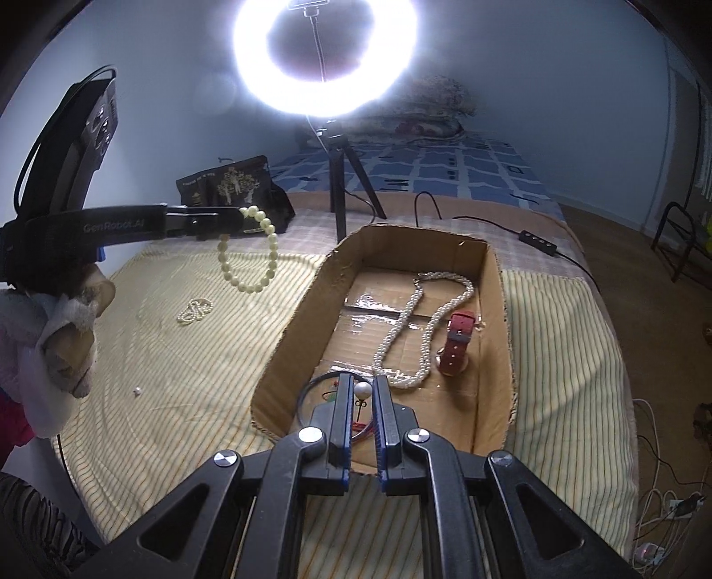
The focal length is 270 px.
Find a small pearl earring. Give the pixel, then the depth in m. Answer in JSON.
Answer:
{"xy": [363, 391], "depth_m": 0.153}

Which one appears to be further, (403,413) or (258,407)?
(258,407)

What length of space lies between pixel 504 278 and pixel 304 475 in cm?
35.1

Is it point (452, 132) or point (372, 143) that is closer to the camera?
point (452, 132)

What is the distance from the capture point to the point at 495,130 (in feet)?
3.811

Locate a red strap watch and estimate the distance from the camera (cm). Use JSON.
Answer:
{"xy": [458, 343], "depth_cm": 20.6}

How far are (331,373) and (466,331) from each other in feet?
0.415

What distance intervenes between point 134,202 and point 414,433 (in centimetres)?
79.8

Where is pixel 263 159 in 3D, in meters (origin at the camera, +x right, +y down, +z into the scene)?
(-0.162, -0.258, 0.399)

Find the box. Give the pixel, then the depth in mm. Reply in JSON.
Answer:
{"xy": [289, 338], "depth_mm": 226}

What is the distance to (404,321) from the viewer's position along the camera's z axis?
285 millimetres

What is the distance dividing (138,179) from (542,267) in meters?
0.912

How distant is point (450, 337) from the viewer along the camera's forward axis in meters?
0.208

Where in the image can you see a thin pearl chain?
(194, 310)

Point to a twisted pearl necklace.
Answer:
(426,334)

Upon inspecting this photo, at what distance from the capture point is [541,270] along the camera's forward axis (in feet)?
1.117

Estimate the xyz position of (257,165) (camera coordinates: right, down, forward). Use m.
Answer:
(-0.175, -0.251, 0.407)

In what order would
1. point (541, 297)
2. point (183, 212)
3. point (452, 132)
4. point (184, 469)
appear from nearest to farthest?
point (183, 212), point (184, 469), point (541, 297), point (452, 132)

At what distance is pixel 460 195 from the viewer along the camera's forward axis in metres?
0.574

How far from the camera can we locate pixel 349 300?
0.323 meters

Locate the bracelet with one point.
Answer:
[249, 263]

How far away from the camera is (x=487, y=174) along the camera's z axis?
2.331 feet

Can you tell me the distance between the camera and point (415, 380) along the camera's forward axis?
235 millimetres
